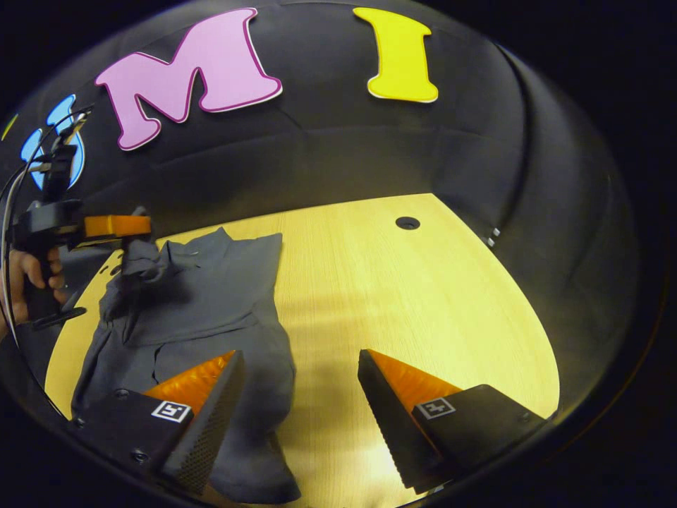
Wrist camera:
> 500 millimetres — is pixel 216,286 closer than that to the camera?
yes
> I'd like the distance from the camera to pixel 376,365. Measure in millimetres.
119 millimetres
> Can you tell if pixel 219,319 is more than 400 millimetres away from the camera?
no
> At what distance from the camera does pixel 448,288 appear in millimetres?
331 millimetres
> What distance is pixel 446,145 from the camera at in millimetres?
464 millimetres
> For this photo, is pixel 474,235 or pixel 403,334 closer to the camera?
pixel 403,334
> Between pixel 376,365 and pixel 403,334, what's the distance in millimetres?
178 millimetres
